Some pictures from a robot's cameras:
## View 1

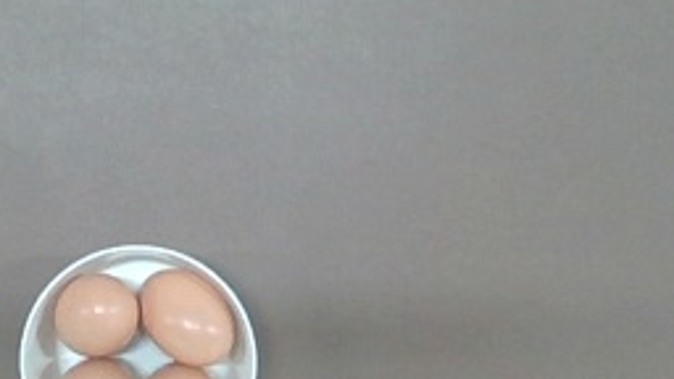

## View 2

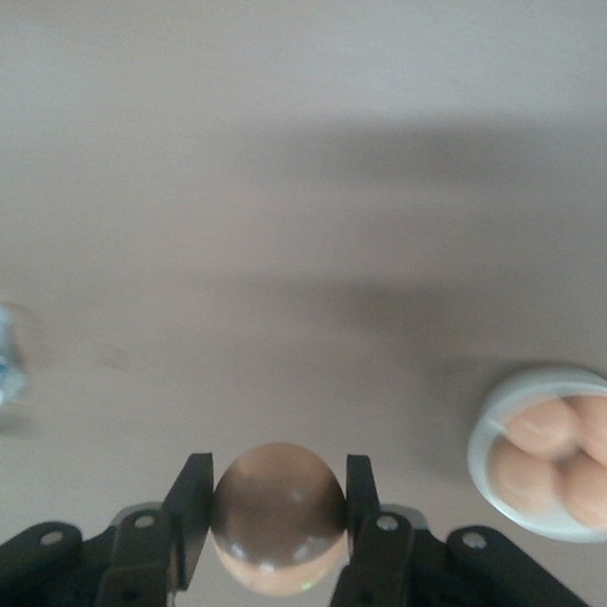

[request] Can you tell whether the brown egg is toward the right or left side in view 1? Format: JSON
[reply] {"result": "left"}
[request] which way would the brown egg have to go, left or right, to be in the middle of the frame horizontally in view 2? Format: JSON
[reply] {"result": "left"}
